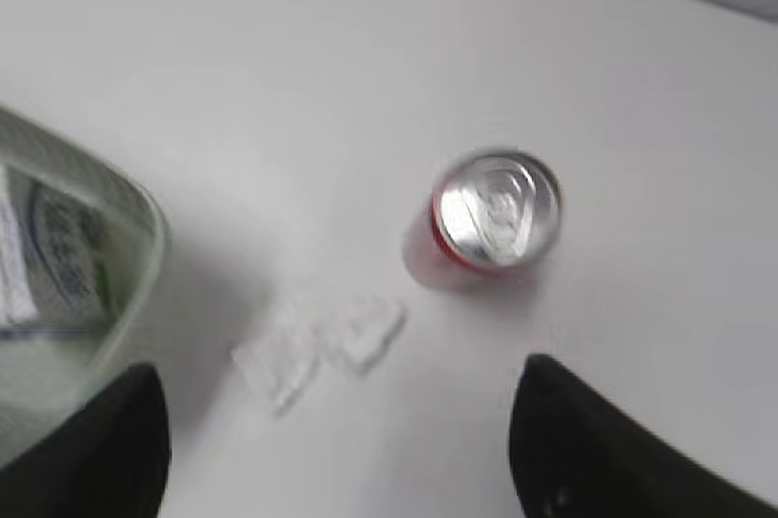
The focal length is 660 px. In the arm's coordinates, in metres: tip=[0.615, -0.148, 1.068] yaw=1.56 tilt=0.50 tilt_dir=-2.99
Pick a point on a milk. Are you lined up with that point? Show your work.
Milk: at (7, 256)
Spot straight below the gripper: (373, 350)
Gap right in the picture ≈ -0.163 m
Gap up in the picture ≈ 0.048 m
Picture right, in the arm's axes = (cos(yaw), sin(yaw)) = (cos(1.56), sin(1.56)) = (0.011, 1.000)
Picture up, in the arm's axes = (-sin(yaw), cos(yaw)) = (-1.000, 0.011)
Move = gap right · picture right + gap up · picture up = -0.163 · (0.011, 1.000) + 0.048 · (-1.000, 0.011) = (-0.050, -0.162) m
Target = tip + move = (0.615, -0.148) + (-0.050, -0.162) = (0.565, -0.310) m
Length of the move = √((-0.050)² + (-0.162)²) = 0.170 m
Lined up (within 0.02 m)? 0.170 ≥ 0.02, so no
